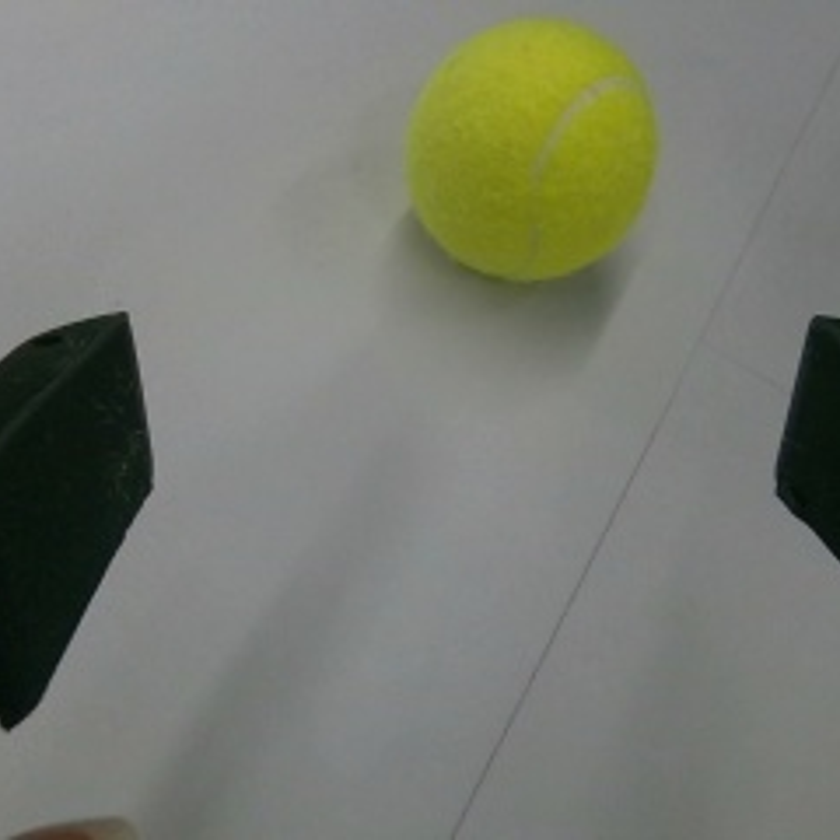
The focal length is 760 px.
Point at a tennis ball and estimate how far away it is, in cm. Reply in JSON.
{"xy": [533, 134], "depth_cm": 17.5}
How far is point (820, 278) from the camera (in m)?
0.252
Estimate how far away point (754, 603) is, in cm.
19.0
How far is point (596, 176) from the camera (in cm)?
18.0
